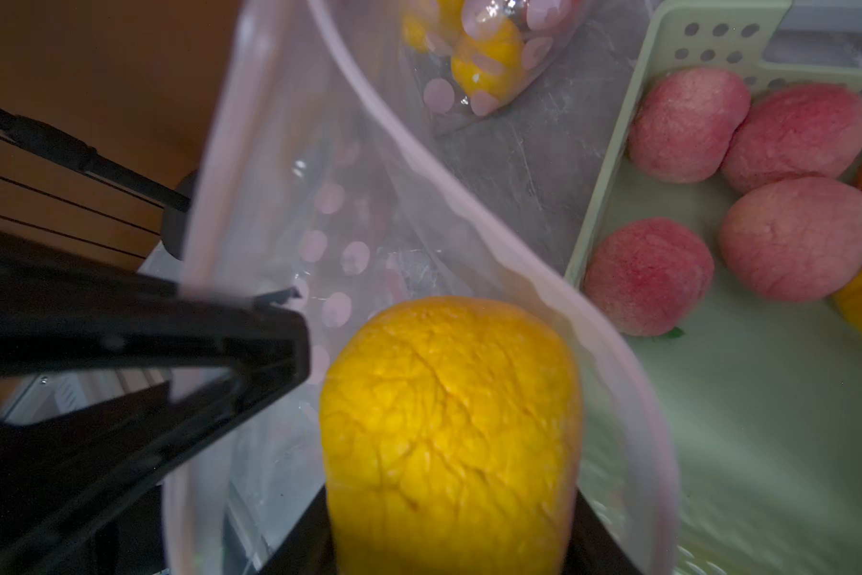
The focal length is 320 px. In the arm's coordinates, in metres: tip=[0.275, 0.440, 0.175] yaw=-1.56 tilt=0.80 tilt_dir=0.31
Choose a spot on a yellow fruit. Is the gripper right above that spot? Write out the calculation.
Yellow fruit: pixel (451, 398)
Where the gripper would land: (451, 465)
Error right in the image ≈ 0.011 m
Error up in the image ≈ 0.018 m
Image right, in the arm's axes = (cos(yaw), sin(yaw)) = (cos(-1.56), sin(-1.56)) = (0.011, -1.000)
Image up, in the arm's axes = (-sin(yaw), cos(yaw)) = (1.000, 0.011)
Move = error right · image right + error up · image up = 0.011 · (0.011, -1.000) + 0.018 · (1.000, 0.011) = (0.018, -0.011) m
New position = tip + move = (0.275, 0.440) + (0.018, -0.011) = (0.293, 0.429) m
Distance to move = √(0.018² + (-0.011)²) = 0.021 m
Lined up (within 0.02 m)? 0.021 ≥ 0.02, so no
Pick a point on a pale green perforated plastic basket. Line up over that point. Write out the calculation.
Pale green perforated plastic basket: pixel (790, 404)
Where the gripper would land: (451, 465)
Error right in the image ≈ 0.166 m
Error up in the image ≈ 0.013 m
Image right, in the arm's axes = (cos(yaw), sin(yaw)) = (cos(-1.56), sin(-1.56)) = (0.011, -1.000)
Image up, in the arm's axes = (-sin(yaw), cos(yaw)) = (1.000, 0.011)
Move = error right · image right + error up · image up = 0.166 · (0.011, -1.000) + 0.013 · (1.000, 0.011) = (0.015, -0.166) m
New position = tip + move = (0.275, 0.440) + (0.015, -0.166) = (0.290, 0.274) m
Distance to move = √(0.015² + (-0.166)²) = 0.167 m
Lined up already (within 0.02 m)? 0.167 ≥ 0.02, so no
